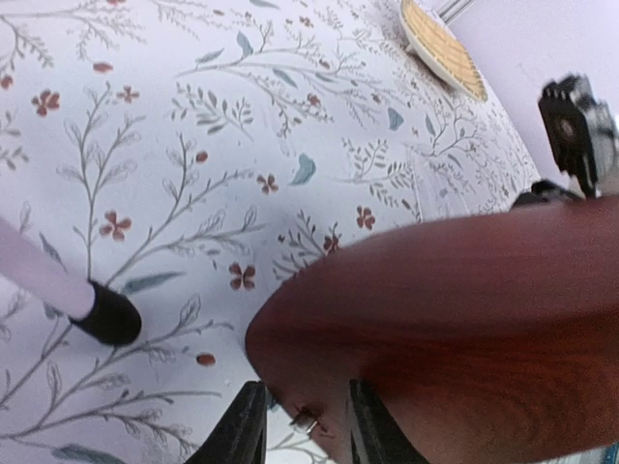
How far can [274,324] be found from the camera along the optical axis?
0.12 meters

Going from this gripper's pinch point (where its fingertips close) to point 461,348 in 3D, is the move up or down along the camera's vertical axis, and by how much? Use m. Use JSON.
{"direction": "up", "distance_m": 0.024}

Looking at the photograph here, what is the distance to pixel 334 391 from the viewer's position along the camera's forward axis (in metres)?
0.10

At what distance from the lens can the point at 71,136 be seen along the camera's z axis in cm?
12.6

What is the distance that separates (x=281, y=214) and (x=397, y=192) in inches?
4.09

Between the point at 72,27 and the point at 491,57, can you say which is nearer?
the point at 72,27

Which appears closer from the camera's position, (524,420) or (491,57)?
(524,420)

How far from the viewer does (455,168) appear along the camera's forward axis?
30.7cm

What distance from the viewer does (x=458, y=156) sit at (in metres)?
0.33

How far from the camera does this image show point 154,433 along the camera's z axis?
103mm

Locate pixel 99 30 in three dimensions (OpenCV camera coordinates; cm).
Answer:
(-12.9, -12.3, 15.1)

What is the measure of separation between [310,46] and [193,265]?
21.3 centimetres

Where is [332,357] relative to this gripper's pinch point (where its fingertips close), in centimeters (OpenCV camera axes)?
(0.7, -1.3, 0.1)

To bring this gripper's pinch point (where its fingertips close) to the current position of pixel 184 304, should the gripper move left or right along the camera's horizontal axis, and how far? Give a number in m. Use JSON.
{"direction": "left", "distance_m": 0.052}

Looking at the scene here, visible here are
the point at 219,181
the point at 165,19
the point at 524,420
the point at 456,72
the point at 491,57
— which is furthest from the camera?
the point at 491,57

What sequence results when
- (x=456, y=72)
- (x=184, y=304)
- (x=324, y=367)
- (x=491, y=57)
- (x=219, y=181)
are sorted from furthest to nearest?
(x=491, y=57) → (x=456, y=72) → (x=219, y=181) → (x=184, y=304) → (x=324, y=367)

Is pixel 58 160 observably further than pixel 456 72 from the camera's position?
No

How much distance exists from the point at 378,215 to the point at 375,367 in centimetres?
14.3

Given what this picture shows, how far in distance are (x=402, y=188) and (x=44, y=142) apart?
234mm

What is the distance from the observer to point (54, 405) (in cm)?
8.6

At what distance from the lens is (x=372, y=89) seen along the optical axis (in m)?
0.28

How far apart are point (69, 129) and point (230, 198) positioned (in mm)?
91

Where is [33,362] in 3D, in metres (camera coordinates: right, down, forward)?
(-0.104, 0.051, 0.088)

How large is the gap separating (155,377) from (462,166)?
0.33 m

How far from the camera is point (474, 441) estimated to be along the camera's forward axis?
0.253 ft

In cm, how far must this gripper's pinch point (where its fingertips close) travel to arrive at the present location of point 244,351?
5.2

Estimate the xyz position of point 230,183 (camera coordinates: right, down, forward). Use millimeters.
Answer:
(-39, -23, 165)
